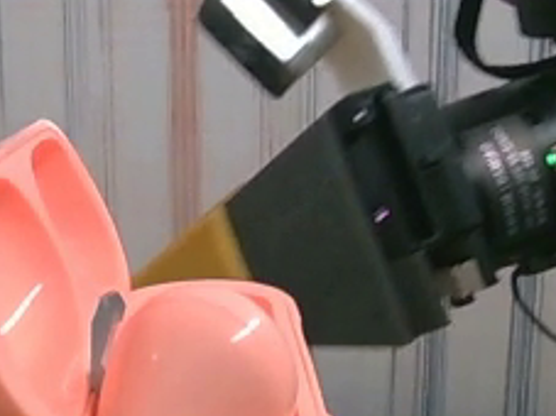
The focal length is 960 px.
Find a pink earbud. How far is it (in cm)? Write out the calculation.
Position in the image: (197, 395)
Endpoints: (101, 392), (295, 392)
Span in pixels = 295 − 101 = 194 px
True span ≈ 1.5 cm
Distance from the camera = focal length × true span / span in pixels = 960 × 1.5 / 194 = 7.4 cm
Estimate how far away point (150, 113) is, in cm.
87.4
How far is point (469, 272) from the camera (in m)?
0.270
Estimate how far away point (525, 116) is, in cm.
29.6
